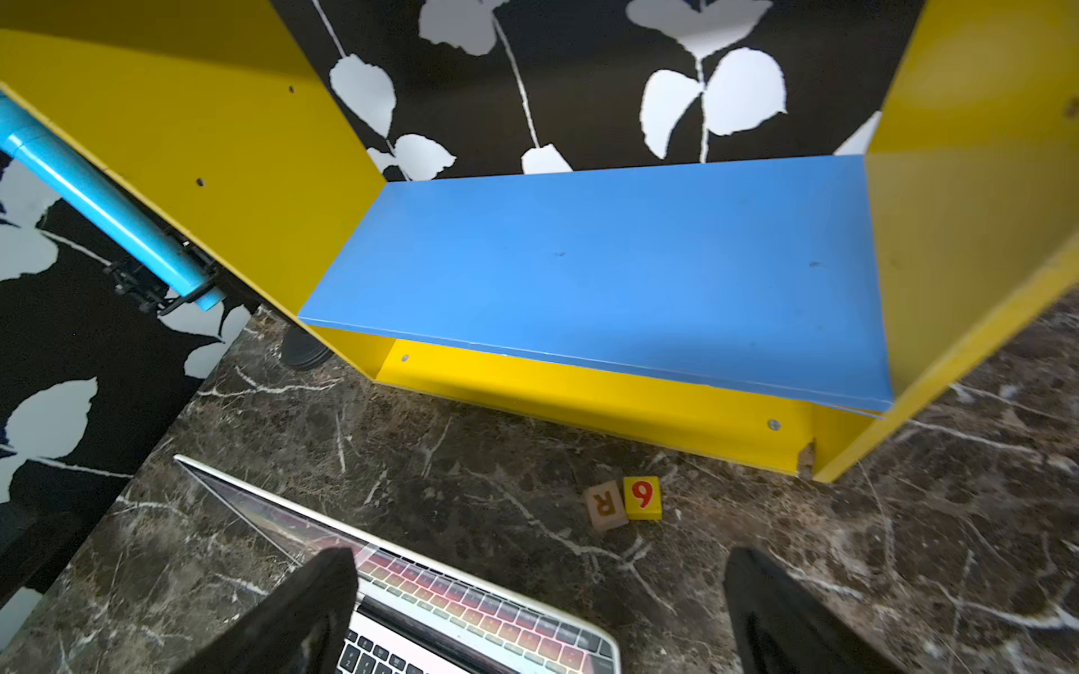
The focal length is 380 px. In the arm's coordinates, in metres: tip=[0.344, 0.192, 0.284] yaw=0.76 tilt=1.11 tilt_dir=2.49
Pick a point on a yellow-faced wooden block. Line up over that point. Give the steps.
Yellow-faced wooden block: pixel (642, 487)
Where the gripper would land: (636, 614)
Gap right in the picture: about 0.021 m
Gap up in the picture: about 0.084 m
Picture right, in the arm's axes = (cos(yaw), sin(yaw)) = (cos(0.76), sin(0.76)) = (0.725, 0.689)
Picture up, in the arm's axes = (-sin(yaw), cos(yaw)) = (-0.689, 0.725)
Move = gap right * picture right + gap up * picture up = 0.021 * (0.725, 0.689) + 0.084 * (-0.689, 0.725) = (-0.043, 0.075) m
Target = tip + move = (0.344, 0.192) + (-0.043, 0.075) = (0.301, 0.267) m
Distance to move = sqrt((-0.043)^2 + 0.075^2) = 0.086 m
Lined up already (within 0.02 m)? 0.086 >= 0.02, so no
